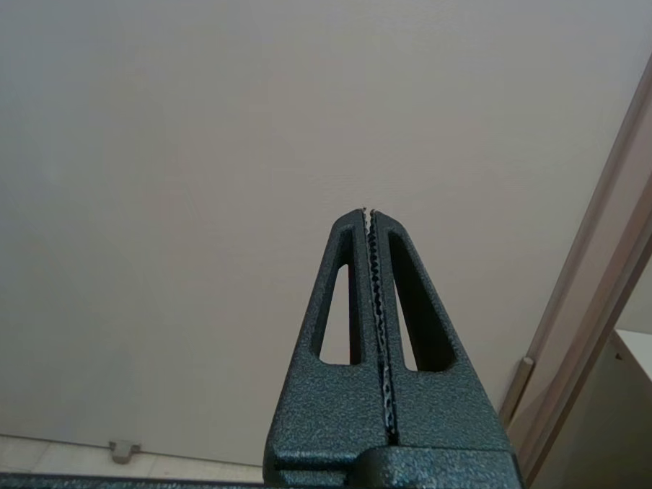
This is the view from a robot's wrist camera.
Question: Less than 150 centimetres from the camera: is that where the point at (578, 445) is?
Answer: yes

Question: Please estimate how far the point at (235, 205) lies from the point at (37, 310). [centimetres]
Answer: ~35.1 centimetres

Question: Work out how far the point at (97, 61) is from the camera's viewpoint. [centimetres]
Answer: ~48.9 centimetres

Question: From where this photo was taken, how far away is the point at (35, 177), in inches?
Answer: ~22.0 inches

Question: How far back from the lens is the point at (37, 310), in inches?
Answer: ~25.8 inches

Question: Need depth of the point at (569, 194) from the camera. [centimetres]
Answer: ~51.1 centimetres

